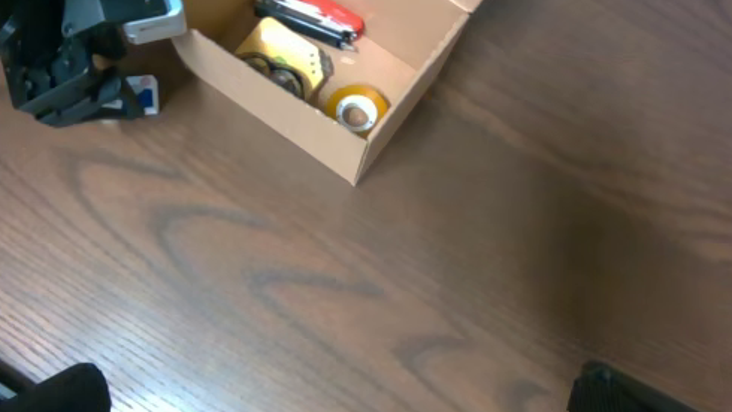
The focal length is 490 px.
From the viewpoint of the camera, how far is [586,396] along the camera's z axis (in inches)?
3.50

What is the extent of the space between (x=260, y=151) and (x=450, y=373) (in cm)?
25.0

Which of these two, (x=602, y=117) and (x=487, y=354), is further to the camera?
(x=602, y=117)

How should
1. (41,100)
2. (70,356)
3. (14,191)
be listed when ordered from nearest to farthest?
(41,100) < (70,356) < (14,191)

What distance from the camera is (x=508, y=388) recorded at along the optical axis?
0.405m

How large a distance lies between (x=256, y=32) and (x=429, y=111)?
0.572 ft

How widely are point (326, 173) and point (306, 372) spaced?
170 millimetres

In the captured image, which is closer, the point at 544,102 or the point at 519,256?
the point at 519,256

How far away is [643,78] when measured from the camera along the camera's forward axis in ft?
1.640

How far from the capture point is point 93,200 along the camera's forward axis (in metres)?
0.397

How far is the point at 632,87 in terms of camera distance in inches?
19.52

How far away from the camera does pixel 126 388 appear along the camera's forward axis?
36.3 centimetres

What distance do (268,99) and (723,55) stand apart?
18.26 inches

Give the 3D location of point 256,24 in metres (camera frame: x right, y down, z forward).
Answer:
(-0.105, -0.172, 0.459)

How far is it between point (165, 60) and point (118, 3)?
0.135 metres

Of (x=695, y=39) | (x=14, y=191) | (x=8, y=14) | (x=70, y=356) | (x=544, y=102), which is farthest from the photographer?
(x=695, y=39)

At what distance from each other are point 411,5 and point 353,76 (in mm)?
83

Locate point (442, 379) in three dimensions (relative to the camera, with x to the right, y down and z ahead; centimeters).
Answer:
(6.3, 14.3, 39.9)

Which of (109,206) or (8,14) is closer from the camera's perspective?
(8,14)

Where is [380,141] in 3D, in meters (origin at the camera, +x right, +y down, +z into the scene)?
(0.010, -0.051, 0.384)

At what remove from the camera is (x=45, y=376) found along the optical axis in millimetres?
357

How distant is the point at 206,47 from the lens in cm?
36.2

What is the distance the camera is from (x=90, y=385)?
3.47 inches
